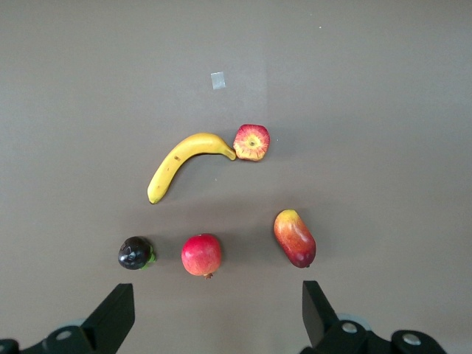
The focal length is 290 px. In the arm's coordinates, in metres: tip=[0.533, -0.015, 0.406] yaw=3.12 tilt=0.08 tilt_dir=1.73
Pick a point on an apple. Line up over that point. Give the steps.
Apple: pixel (251, 143)
Where the gripper would land: (230, 178)
Gap right in the picture ≈ 0.040 m
Gap up in the picture ≈ 0.070 m
Picture right, in the arm's axes = (cos(yaw), sin(yaw)) = (cos(3.12), sin(3.12)) = (-1.000, 0.022)
Picture up, in the arm's axes = (-sin(yaw), cos(yaw)) = (-0.022, -1.000)
Move = gap right · picture right + gap up · picture up = 0.040 · (-1.000, 0.022) + 0.070 · (-0.022, -1.000) = (-0.042, -0.069) m
Target = tip + move = (0.533, -0.015) + (-0.042, -0.069) = (0.491, -0.084) m
Distance to move = √((-0.042)² + (-0.069)²) = 0.081 m
Lined up to begin with (within 0.02 m)? 0.081 ≥ 0.02, so no
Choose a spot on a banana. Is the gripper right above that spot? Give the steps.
Banana: pixel (200, 143)
Where the gripper would land: (230, 178)
Gap right in the picture ≈ -0.051 m
Gap up in the picture ≈ 0.071 m
Picture right, in the arm's axes = (cos(yaw), sin(yaw)) = (cos(3.12), sin(3.12)) = (-1.000, 0.022)
Picture up, in the arm's axes = (-sin(yaw), cos(yaw)) = (-0.022, -1.000)
Move = gap right · picture right + gap up · picture up = -0.051 · (-1.000, 0.022) + 0.071 · (-0.022, -1.000) = (0.049, -0.072) m
Target = tip + move = (0.533, -0.015) + (0.049, -0.072) = (0.582, -0.087) m
Distance to move = √(0.049² + (-0.072)²) = 0.087 m
Lined up (within 0.02 m)? 0.087 ≥ 0.02, so no
